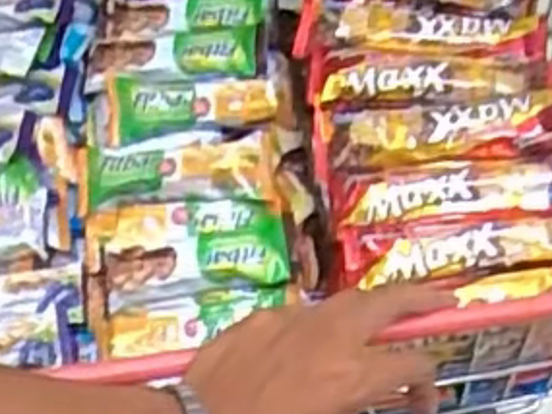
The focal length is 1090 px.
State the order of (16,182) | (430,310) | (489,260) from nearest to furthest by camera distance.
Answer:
(430,310) → (489,260) → (16,182)

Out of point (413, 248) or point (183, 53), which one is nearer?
point (413, 248)

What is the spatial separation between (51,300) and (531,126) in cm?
32.9

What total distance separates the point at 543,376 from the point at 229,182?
25.5 cm

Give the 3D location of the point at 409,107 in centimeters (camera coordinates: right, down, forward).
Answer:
(8.7, -6.5, 70.7)

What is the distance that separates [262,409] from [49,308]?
253 millimetres

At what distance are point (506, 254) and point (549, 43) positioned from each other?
16.1cm

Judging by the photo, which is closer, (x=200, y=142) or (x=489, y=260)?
(x=489, y=260)

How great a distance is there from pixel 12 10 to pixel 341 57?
245mm

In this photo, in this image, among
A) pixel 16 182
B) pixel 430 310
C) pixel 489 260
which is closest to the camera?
pixel 430 310

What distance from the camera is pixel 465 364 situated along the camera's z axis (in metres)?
0.674

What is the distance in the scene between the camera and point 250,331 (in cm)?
53.7

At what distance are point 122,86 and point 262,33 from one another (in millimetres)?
110

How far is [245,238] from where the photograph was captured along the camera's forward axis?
728mm

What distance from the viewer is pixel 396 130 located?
0.697 meters

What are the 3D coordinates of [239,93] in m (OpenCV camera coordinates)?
(-0.025, -0.079, 0.767)

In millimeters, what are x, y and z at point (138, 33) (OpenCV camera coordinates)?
(-100, -127, 807)

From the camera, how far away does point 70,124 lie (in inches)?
32.05

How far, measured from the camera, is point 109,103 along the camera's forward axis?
2.598 ft

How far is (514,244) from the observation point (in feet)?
2.179

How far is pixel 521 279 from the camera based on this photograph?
2.132 ft

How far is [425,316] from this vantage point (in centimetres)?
56.5

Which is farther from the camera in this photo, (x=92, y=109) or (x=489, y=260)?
(x=92, y=109)
